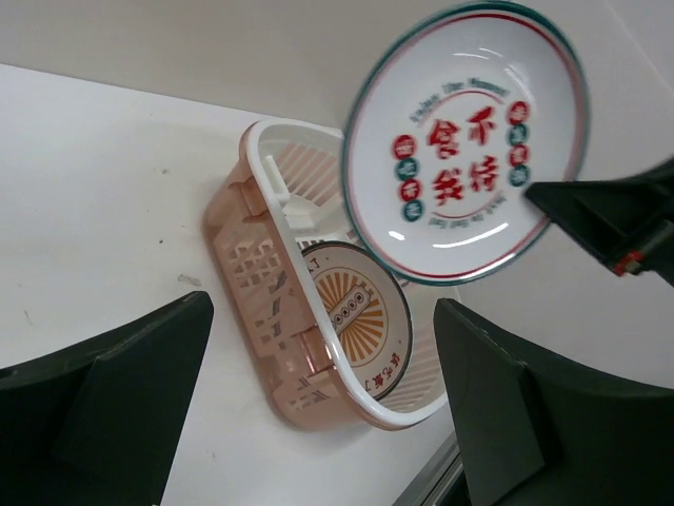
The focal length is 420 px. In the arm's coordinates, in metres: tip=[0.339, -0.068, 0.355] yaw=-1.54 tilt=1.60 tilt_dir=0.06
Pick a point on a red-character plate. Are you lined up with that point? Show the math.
Red-character plate: pixel (471, 111)
Going straight down, the gripper lands at: (62, 477)
Error right in the image ≈ 0.096 m
Error up in the image ≈ 0.190 m
Image right, in the arm's axes = (cos(yaw), sin(yaw)) = (cos(-1.54), sin(-1.54)) = (0.031, -1.000)
Image up, in the arm's axes = (-sin(yaw), cos(yaw)) = (1.000, 0.031)
Move = error right × image right + error up × image up = 0.096 × (0.031, -1.000) + 0.190 × (1.000, 0.031) = (0.193, -0.090) m
Target = tip + move = (0.339, -0.068) + (0.193, -0.090) = (0.532, -0.158) m
Distance to move = √(0.193² + (-0.090)²) = 0.213 m
Lined up (within 0.02 m)? 0.213 ≥ 0.02, so no
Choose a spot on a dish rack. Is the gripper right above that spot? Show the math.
Dish rack: pixel (277, 206)
Going straight down, the gripper lands at: (62, 477)
Error right in the image ≈ 0.069 m
Error up in the image ≈ 0.249 m
Image right, in the arm's axes = (cos(yaw), sin(yaw)) = (cos(-1.54), sin(-1.54)) = (0.031, -1.000)
Image up, in the arm's axes = (-sin(yaw), cos(yaw)) = (1.000, 0.031)
Move = error right × image right + error up × image up = 0.069 × (0.031, -1.000) + 0.249 × (1.000, 0.031) = (0.251, -0.061) m
Target = tip + move = (0.339, -0.068) + (0.251, -0.061) = (0.590, -0.129) m
Distance to move = √(0.251² + (-0.061)²) = 0.258 m
Lined up (within 0.02 m)? 0.258 ≥ 0.02, so no
